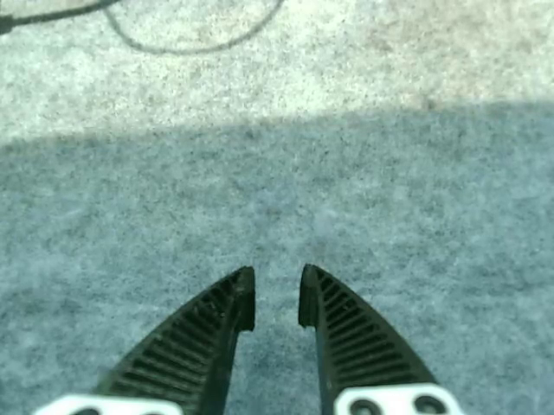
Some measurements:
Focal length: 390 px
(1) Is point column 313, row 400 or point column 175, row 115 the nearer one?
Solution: point column 313, row 400
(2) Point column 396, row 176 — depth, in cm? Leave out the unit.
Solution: 15.3
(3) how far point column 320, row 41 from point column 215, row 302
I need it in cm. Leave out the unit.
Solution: 12.6
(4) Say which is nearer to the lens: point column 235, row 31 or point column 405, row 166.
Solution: point column 405, row 166
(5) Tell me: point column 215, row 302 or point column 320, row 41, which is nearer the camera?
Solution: point column 215, row 302
